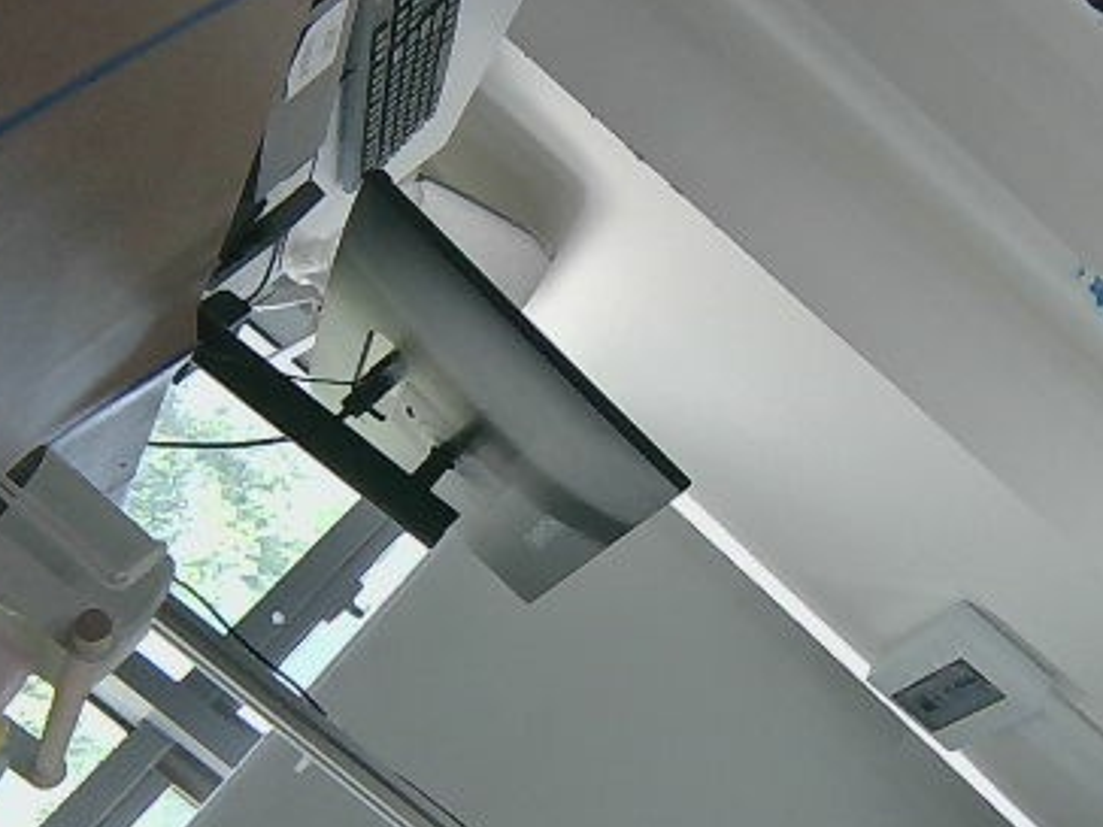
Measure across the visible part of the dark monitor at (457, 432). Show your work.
Actual size: about 30.9 cm
Opposite edges: (326, 301), (587, 563)
Size in pixels = sqrt((587 - 326)^2 + (563 - 301)^2) = 370 px
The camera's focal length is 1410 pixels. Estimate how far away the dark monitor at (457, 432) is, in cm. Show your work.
Depth = focal length * actual size / size in pixels = 1410 * 30.9 / 370 = 117.8 cm
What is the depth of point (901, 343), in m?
2.440
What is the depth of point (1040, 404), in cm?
252.4
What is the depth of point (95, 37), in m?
0.591
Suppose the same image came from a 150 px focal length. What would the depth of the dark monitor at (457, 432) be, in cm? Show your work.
Depth = focal length * actual size / size in pixels = 150 * 30.9 / 370 = 12.5 cm
